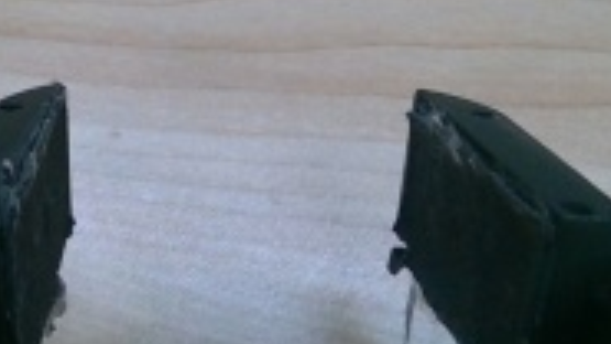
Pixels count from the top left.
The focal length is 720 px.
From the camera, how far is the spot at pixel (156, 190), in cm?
That's 13.4 cm.
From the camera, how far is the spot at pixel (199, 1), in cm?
That's 15.8 cm.
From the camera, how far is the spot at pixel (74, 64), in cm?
That's 14.5 cm.
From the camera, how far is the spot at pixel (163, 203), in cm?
That's 13.3 cm.
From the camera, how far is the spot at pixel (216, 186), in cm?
That's 13.6 cm.
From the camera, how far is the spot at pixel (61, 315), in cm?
That's 11.8 cm.
